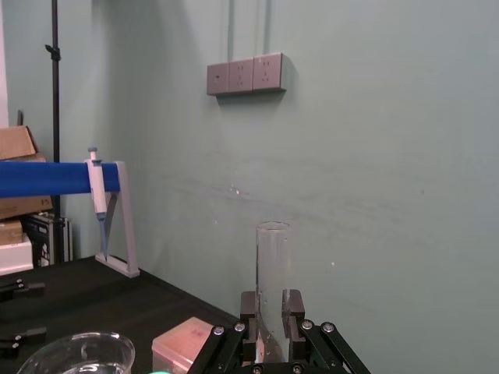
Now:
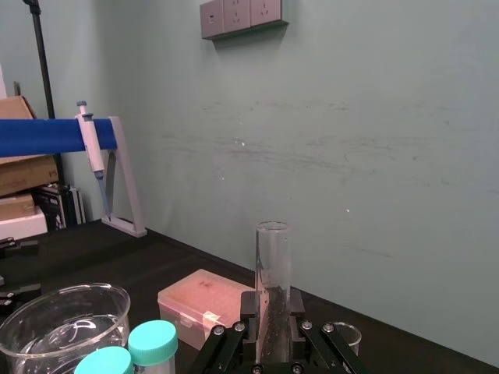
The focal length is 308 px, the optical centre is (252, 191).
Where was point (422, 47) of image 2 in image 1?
[401, 124]
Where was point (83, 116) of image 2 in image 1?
[92, 161]
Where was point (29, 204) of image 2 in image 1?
[17, 231]
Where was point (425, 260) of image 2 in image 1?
[403, 316]
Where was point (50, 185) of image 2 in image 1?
[41, 214]
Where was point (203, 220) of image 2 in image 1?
[193, 261]
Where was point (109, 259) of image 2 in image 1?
[102, 299]
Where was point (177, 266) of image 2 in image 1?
[168, 310]
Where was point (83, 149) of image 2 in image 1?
[89, 191]
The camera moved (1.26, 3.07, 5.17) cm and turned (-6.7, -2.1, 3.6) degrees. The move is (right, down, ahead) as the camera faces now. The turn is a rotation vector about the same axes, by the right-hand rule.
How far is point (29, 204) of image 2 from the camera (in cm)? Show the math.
In image 1: (17, 231)
Lens distortion: small
With the camera's turn undone = (17, 231) rotated by (6.7, 2.1, -3.6) degrees = (38, 208)
Shift in x = 38 - 29 = 9 px, too small to triangulate
Depth ~ 154.5 cm
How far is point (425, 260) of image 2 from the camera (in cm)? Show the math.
In image 1: (403, 316)
Lens distortion: small
With the camera's turn undone = (403, 316) rotated by (6.7, 2.1, -3.6) degrees = (418, 268)
Shift in y = 268 - 260 = 8 px, too small to triangulate
Depth ~ 64.1 cm
